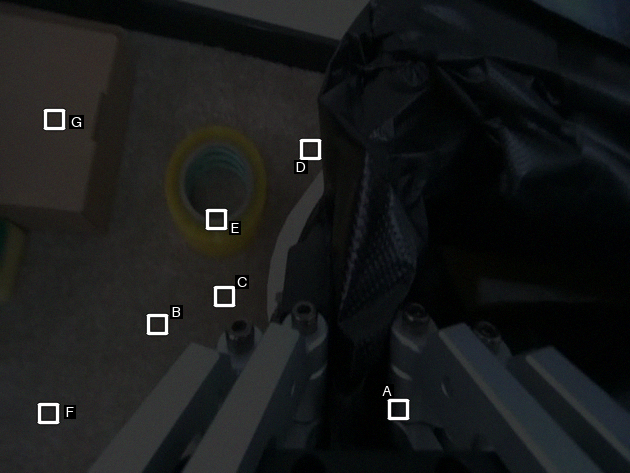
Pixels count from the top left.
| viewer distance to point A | 9.5 cm |
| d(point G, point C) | 24.3 cm |
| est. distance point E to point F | 22.5 cm |
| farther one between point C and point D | point D |
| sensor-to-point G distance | 35.9 cm |
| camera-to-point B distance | 36.4 cm |
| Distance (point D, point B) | 26.4 cm |
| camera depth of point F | 31.9 cm |
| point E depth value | 40.5 cm |
